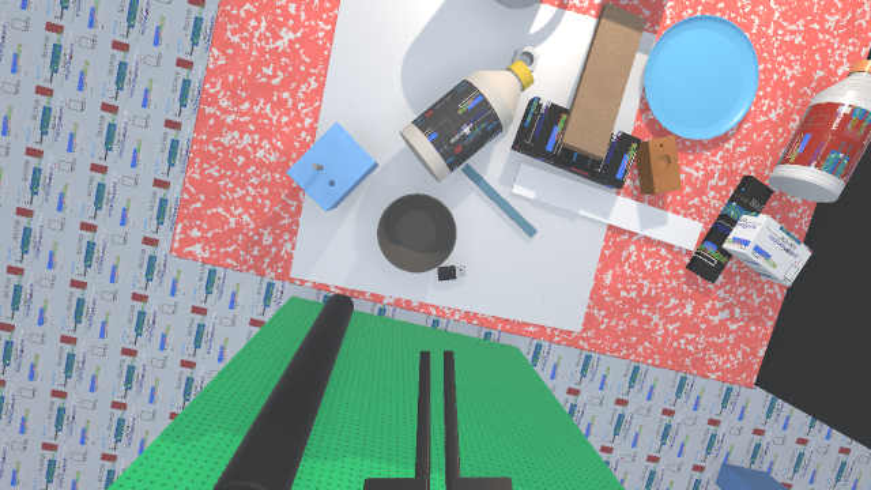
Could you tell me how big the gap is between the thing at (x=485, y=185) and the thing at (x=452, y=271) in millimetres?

77

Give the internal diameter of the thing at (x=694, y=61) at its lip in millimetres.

136

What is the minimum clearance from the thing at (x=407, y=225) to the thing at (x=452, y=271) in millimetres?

20

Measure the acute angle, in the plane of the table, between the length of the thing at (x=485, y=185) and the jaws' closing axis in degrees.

44

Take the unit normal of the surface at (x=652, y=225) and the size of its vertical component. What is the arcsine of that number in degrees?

90

